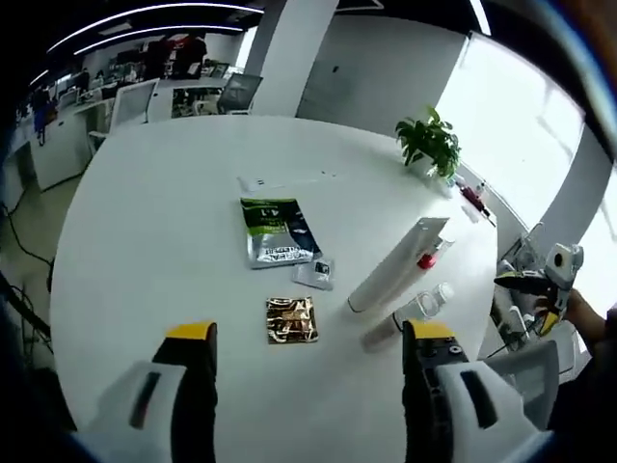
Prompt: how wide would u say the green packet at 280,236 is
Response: roughly 110mm

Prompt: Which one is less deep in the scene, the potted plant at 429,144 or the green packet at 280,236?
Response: the green packet

